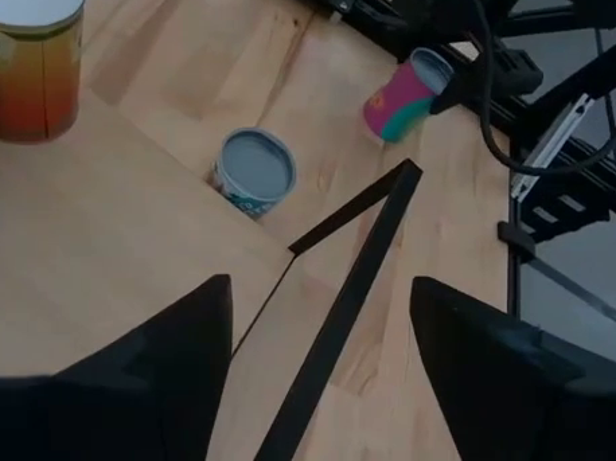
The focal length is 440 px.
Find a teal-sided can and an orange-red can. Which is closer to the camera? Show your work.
Teal-sided can: at (253, 176), depth ≈ 33.6 cm
Orange-red can: at (8, 18), depth ≈ 19.5 cm
Comparison: 19.5 < 33.6
Closer to the camera: orange-red can
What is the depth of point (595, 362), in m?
0.06
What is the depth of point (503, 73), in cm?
34.9
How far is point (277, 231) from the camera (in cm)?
38.5
